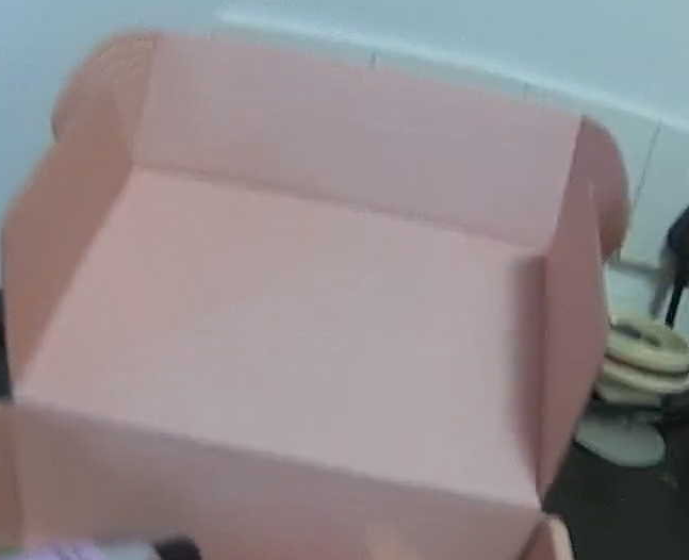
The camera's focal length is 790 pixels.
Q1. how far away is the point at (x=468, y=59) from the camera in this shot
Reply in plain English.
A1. The camera is separated from the point at (x=468, y=59) by 42.2 centimeters.

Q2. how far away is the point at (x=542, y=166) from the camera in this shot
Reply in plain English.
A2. The camera is separated from the point at (x=542, y=166) by 29.5 centimeters.

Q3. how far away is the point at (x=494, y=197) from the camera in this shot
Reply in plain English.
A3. The camera is separated from the point at (x=494, y=197) by 29.7 centimeters.

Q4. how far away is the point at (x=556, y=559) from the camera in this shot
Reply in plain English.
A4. The camera is separated from the point at (x=556, y=559) by 20.1 centimeters.

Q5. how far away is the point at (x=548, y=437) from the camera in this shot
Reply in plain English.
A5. The camera is separated from the point at (x=548, y=437) by 22.7 centimeters.

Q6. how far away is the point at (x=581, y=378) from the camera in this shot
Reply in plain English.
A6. The camera is separated from the point at (x=581, y=378) by 21.0 centimeters.

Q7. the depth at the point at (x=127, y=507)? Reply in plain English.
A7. The point at (x=127, y=507) lies at roughly 23.2 centimeters from the camera.

